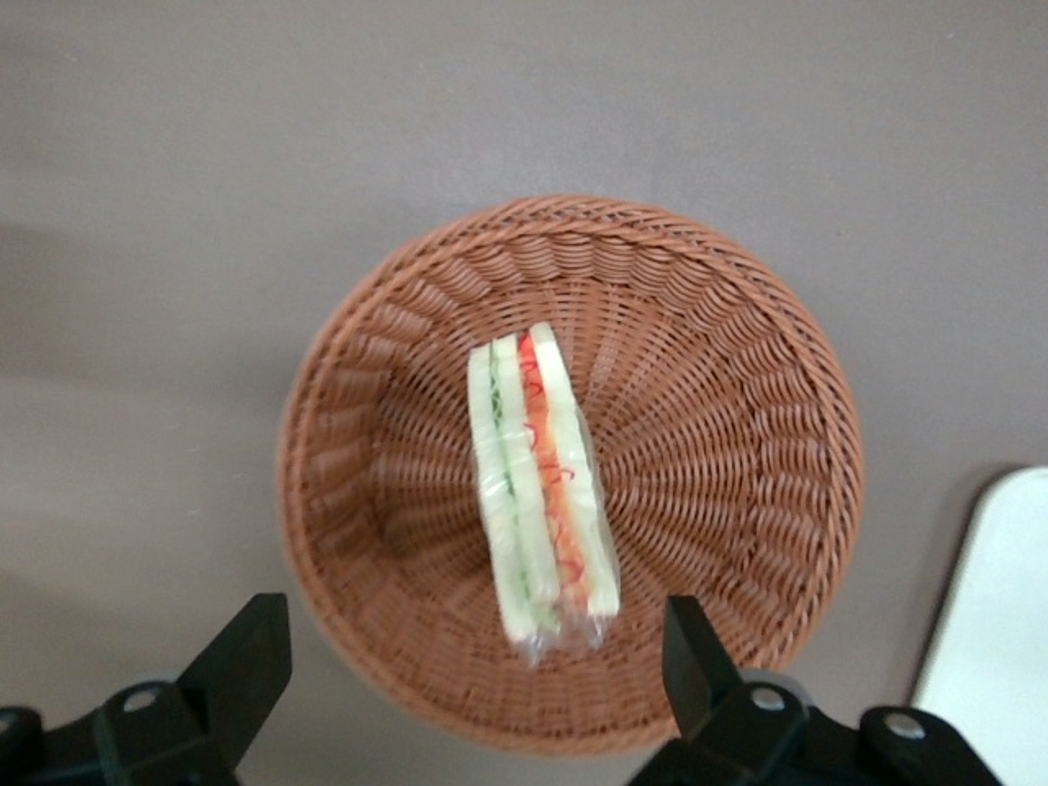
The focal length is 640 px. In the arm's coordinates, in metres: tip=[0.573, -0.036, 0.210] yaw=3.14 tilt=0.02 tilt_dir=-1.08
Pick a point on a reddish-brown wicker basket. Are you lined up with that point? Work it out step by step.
Reddish-brown wicker basket: at (711, 388)
Going straight down, the gripper lands at: (501, 482)
Error right in the image ≈ 0.112 m
Error up in the image ≈ 0.029 m
Image right, in the arm's axes = (cos(yaw), sin(yaw)) = (cos(3.14), sin(3.14)) = (-1.000, 0.002)
Image up, in the arm's axes = (-sin(yaw), cos(yaw)) = (-0.002, -1.000)
Move = error right × image right + error up × image up = 0.112 × (-1.000, 0.002) + 0.029 × (-0.002, -1.000) = (-0.112, -0.029) m
New position = tip + move = (0.573, -0.036) + (-0.112, -0.029) = (0.461, -0.065) m
Distance to move = √((-0.112)² + (-0.029)²) = 0.116 m
Lined up (within 0.02 m)? 0.116 ≥ 0.02, so no
